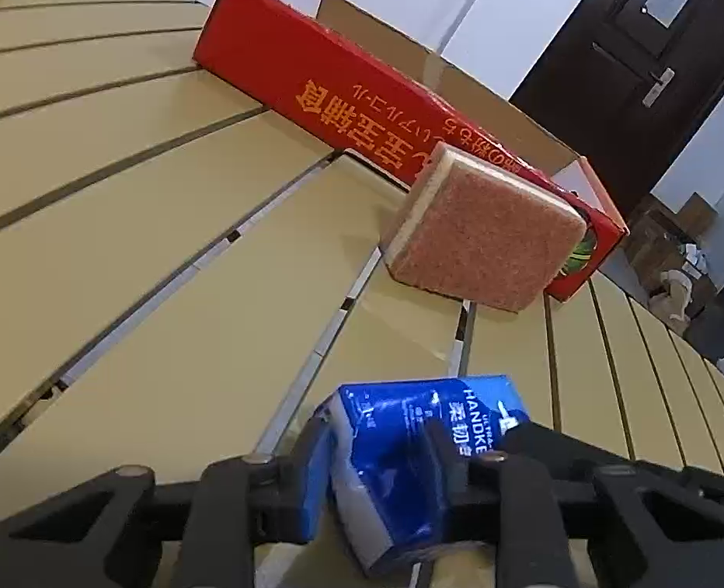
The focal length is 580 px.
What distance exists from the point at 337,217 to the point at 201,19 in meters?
0.305

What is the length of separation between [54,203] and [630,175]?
3.937m

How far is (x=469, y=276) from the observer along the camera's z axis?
0.310 m

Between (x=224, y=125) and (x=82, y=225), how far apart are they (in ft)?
0.532

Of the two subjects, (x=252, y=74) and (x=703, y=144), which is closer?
(x=252, y=74)

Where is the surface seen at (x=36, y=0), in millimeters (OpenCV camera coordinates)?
(-234, -209, 328)

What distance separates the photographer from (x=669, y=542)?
0.066 meters

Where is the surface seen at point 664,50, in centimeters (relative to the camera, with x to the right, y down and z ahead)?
(195.2, -158.5, 314.8)

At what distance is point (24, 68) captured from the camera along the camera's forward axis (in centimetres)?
25.3

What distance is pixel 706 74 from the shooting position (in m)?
3.121

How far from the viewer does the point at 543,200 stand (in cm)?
29.7

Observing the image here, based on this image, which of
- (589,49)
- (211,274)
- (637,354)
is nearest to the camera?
(211,274)

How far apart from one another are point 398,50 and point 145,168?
39.1 cm

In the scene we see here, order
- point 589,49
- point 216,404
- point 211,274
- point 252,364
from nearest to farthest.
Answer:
point 216,404
point 252,364
point 211,274
point 589,49

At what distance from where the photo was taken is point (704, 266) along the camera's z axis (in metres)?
3.010

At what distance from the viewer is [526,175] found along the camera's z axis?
363 mm

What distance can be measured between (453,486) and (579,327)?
0.315m

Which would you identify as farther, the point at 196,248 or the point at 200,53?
the point at 200,53

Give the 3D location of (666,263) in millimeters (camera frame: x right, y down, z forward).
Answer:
(1697, -169, 2923)

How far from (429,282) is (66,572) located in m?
0.258

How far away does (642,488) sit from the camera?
8.7 centimetres

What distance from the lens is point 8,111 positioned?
221 mm

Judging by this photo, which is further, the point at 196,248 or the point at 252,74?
the point at 252,74
